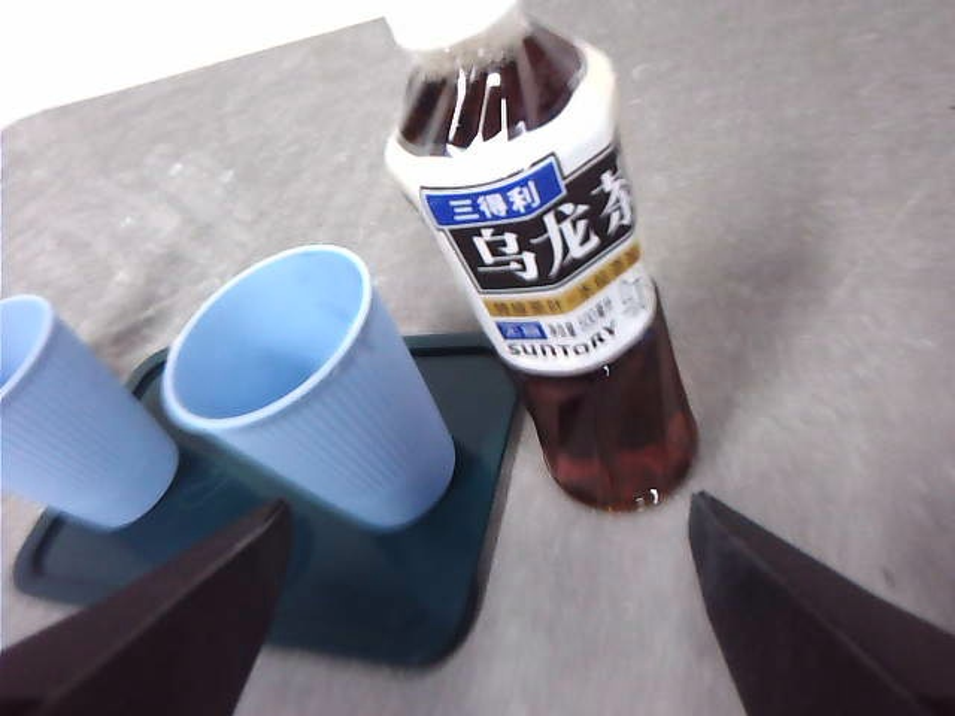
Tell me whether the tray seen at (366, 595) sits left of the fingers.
yep
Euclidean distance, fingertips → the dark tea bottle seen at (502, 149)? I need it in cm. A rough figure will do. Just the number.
8
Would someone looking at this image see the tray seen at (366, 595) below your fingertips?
yep
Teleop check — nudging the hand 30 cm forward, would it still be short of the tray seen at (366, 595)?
nope
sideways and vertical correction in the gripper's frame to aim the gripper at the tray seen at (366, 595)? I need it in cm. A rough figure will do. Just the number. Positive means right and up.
(-5, -12)
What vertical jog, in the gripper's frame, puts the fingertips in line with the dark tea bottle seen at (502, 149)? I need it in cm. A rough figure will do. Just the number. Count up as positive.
6
